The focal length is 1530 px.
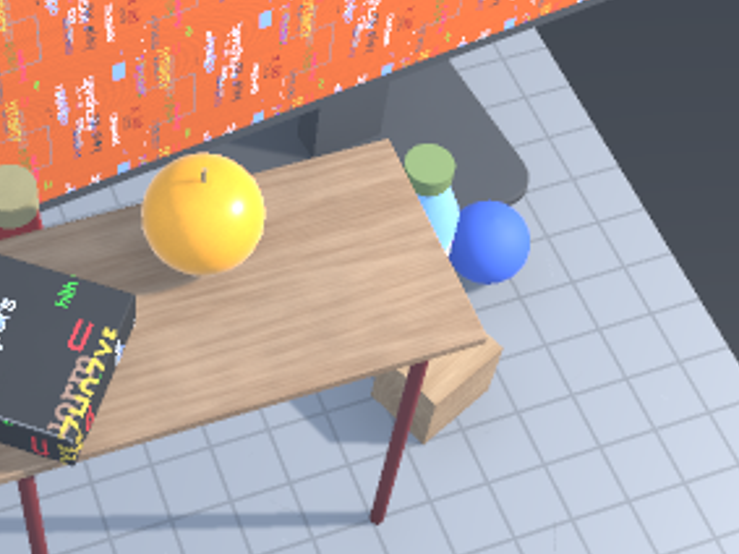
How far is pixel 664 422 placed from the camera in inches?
40.45

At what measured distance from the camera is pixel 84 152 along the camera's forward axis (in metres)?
0.936

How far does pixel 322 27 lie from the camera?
96.0cm

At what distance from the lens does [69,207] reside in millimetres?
1067

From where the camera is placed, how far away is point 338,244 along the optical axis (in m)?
0.794

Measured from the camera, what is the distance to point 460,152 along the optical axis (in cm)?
111.7

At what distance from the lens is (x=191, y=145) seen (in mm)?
989

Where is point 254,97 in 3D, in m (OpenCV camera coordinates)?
(-0.074, -0.115, 0.983)

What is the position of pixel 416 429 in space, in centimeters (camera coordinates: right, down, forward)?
(2.9, 9.8, 99.3)

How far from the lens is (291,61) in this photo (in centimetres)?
97.2

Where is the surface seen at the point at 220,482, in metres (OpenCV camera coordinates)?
(-0.094, 0.130, 0.968)

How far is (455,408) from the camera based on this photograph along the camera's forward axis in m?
0.996
